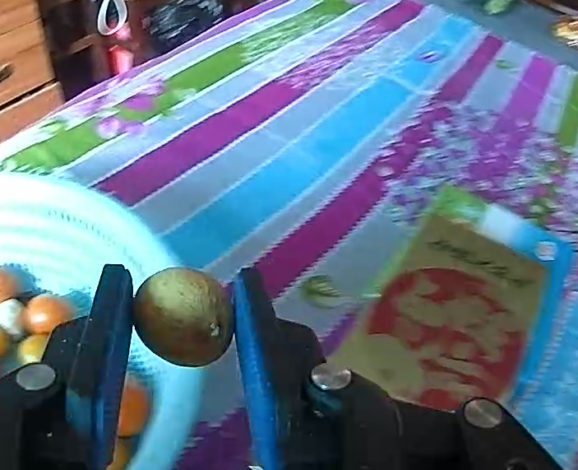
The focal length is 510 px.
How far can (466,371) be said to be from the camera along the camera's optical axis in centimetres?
31.2

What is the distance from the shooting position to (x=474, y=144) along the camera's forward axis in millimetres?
662

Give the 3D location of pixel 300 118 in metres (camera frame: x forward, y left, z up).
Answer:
(0.666, -0.017, 0.154)

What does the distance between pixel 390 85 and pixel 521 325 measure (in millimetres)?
500

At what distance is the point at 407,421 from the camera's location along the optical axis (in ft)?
0.271

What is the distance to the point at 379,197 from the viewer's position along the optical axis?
582mm

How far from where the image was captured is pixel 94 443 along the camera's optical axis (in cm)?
7.1

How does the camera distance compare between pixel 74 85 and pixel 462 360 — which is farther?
pixel 74 85

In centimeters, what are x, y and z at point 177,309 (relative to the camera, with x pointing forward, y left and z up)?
(11.2, 2.5, -1.7)

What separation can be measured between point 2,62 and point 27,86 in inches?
4.05

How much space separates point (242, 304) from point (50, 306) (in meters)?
0.347

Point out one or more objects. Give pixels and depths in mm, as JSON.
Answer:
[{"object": "flat gold-and-red card", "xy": [455, 314], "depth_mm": 343}, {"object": "small brownish-green fruit", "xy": [184, 316], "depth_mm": 112}]

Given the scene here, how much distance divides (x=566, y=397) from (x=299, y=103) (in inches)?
19.97

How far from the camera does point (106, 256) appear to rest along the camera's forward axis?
0.409 metres

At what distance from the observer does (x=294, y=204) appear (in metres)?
0.560

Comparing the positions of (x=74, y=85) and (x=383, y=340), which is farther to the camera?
(x=74, y=85)

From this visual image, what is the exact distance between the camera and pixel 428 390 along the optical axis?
0.302 m

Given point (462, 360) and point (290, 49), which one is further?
point (290, 49)
